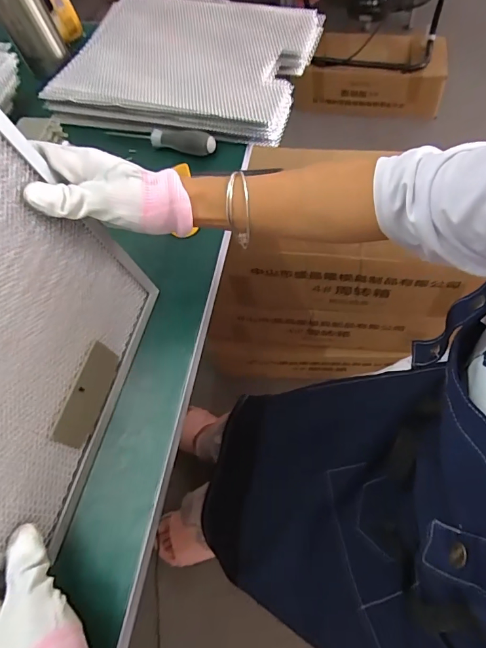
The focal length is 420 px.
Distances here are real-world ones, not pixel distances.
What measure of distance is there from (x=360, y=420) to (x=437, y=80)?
151.2cm

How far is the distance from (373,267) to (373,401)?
0.26m

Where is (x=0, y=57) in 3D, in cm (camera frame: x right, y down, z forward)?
(-31.4, -35.2, 56.7)

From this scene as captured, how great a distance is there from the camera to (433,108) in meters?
1.51

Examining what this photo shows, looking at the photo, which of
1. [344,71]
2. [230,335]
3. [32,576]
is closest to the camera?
[32,576]

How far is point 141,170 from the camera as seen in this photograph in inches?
13.14

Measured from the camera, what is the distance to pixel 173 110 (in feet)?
1.79

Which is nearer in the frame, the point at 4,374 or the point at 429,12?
the point at 4,374

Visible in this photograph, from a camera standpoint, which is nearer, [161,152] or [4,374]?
[4,374]

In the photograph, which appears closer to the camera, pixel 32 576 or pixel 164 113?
pixel 32 576

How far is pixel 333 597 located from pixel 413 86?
164.5 centimetres

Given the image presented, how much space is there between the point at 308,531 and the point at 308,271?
40.2 centimetres

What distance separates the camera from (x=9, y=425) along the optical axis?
324mm

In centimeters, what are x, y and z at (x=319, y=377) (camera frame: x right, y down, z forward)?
(21.0, 13.8, 110.8)

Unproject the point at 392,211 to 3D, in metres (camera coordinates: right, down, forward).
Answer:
(0.130, -0.099, 0.346)

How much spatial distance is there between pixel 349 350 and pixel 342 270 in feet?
1.06

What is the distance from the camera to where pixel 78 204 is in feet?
1.06

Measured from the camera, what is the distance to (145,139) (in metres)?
0.57

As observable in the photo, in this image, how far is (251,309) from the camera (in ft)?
2.88

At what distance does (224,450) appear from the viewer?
2.041ft

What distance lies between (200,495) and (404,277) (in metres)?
0.46

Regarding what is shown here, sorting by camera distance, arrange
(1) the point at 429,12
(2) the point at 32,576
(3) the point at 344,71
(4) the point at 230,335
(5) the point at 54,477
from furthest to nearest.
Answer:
(1) the point at 429,12, (3) the point at 344,71, (4) the point at 230,335, (5) the point at 54,477, (2) the point at 32,576

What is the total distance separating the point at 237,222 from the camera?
368 mm
